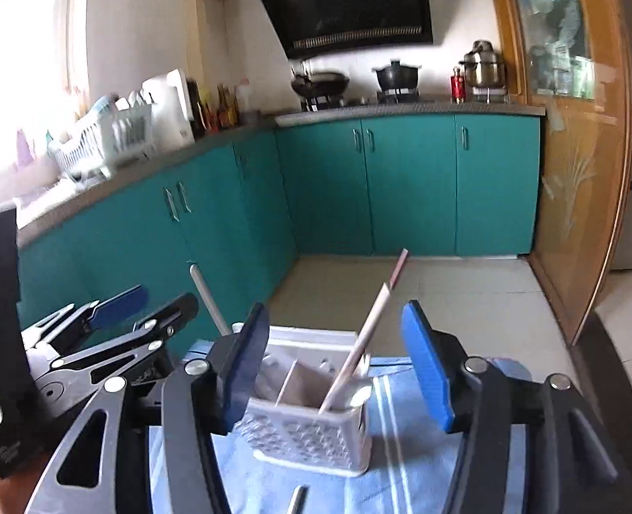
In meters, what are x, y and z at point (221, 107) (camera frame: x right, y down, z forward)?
(-0.542, -0.814, 1.463)

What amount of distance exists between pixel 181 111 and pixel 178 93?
0.064 metres

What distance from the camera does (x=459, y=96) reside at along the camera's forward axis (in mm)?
1365

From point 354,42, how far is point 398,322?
4.969 feet

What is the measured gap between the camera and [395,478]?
0.255m

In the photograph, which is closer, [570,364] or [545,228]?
[570,364]

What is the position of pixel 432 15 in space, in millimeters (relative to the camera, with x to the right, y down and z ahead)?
(653, -1390, 1215)

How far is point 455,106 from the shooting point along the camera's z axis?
1048 millimetres

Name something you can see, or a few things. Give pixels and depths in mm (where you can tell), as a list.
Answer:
- blue cloth (270,496)
- white caddy (314,440): 233 mm

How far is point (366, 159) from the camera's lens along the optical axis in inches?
51.35

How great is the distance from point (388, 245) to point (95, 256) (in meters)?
1.292

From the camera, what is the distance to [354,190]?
1397 millimetres

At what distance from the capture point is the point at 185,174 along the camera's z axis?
32.85 inches

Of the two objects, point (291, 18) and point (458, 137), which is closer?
point (458, 137)

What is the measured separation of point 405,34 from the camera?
1272mm

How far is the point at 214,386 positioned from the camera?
0.078m

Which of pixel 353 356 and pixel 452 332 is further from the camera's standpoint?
pixel 452 332

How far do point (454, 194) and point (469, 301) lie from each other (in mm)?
493
